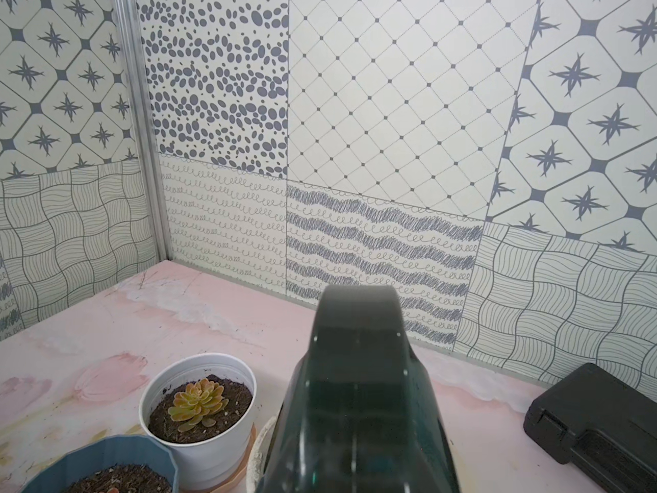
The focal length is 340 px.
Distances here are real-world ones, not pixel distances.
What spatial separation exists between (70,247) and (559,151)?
97.5 cm

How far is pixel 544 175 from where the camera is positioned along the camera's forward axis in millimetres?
541

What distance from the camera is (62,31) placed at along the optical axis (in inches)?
27.47

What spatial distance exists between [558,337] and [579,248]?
166 mm

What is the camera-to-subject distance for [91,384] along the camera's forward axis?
1.904ft

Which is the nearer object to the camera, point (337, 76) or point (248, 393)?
point (248, 393)

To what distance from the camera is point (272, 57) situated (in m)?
0.682

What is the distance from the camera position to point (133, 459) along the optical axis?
370 millimetres

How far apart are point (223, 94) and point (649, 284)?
858 mm

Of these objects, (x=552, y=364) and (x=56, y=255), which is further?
(x=56, y=255)

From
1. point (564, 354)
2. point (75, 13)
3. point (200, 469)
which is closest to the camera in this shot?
point (200, 469)

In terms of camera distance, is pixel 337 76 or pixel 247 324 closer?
pixel 337 76

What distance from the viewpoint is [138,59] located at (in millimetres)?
817

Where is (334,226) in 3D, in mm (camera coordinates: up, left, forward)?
(39, -15, 740)

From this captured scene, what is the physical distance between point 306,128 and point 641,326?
685 mm

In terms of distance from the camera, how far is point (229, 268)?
3.024 feet

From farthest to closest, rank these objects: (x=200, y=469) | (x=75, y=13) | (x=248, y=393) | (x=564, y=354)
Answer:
(x=75, y=13)
(x=564, y=354)
(x=248, y=393)
(x=200, y=469)

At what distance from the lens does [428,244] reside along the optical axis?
26.00 inches

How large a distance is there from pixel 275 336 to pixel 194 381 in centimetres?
24.9

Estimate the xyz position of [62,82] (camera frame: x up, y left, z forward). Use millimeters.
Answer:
(300, 521, 714)

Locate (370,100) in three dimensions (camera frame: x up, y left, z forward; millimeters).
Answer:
(245, -77, 626)

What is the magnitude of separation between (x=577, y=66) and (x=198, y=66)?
705 mm

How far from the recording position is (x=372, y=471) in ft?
0.197
